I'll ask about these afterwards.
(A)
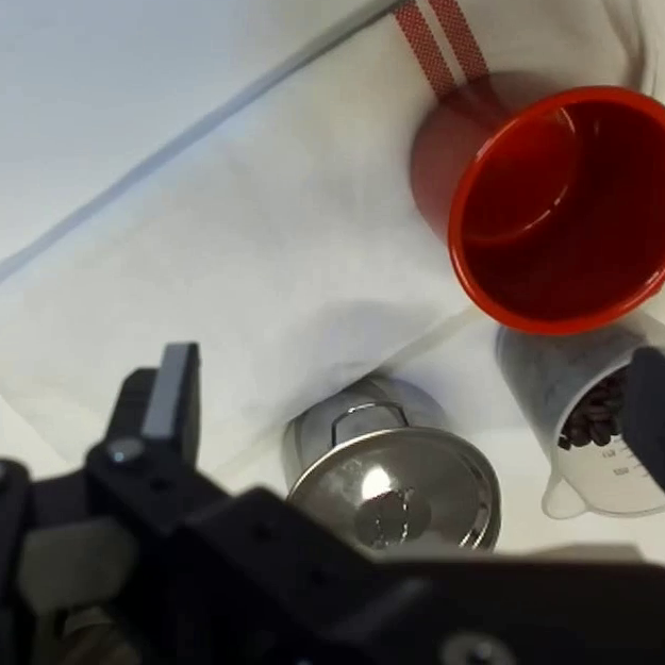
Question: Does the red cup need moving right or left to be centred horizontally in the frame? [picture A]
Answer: left

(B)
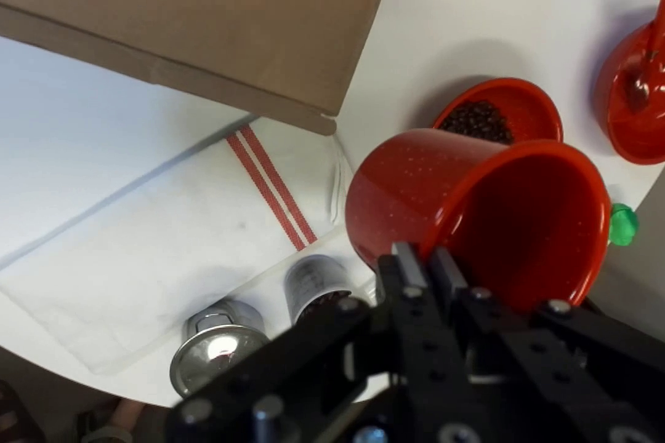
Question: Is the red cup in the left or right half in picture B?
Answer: right

